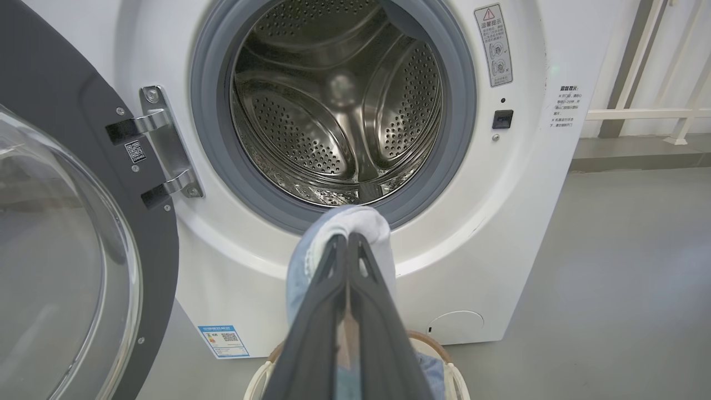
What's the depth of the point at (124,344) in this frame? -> 7.4 inches
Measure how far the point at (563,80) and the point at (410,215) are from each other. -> 9.1 inches
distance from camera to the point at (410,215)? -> 15.0 inches
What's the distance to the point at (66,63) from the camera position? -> 7.7 inches
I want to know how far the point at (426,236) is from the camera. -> 15.6 inches
